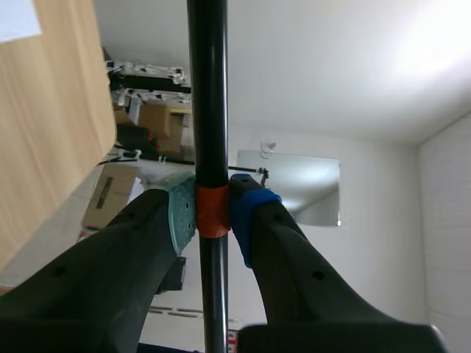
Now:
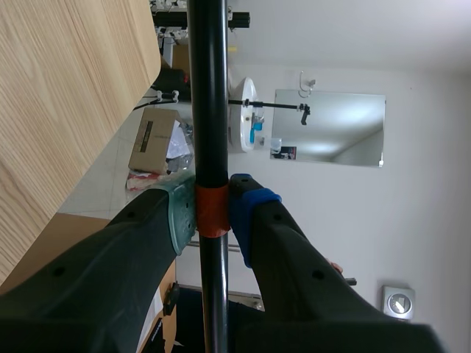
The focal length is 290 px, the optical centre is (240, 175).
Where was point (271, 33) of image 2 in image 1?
[234, 99]
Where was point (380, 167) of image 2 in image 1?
[338, 228]
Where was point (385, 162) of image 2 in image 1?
[342, 223]
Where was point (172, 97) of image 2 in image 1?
[133, 156]
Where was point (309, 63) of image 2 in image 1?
[270, 127]
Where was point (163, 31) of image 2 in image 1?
[130, 92]
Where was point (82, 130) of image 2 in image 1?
[14, 212]
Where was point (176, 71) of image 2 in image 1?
[141, 129]
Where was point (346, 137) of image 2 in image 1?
[306, 196]
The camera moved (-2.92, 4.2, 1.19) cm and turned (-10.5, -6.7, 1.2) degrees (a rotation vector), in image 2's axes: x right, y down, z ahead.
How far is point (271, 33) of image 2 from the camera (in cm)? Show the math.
Match in image 1: (234, 99)
Lens distortion: small
Corrected for the turn = (234, 99) rotated by (10.5, 6.7, -1.2) degrees = (267, 38)
Parallax in y = 38 - 33 = 5 px, too small to triangulate
Estimated depth ≈ 203.4 cm
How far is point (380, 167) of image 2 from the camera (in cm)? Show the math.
Match in image 1: (338, 228)
Lens distortion: small
Corrected for the turn = (338, 228) rotated by (10.5, 6.7, -1.2) degrees = (376, 173)
Parallax in y = 173 - 167 = 6 px, too small to triangulate
Estimated depth ≈ 229.9 cm
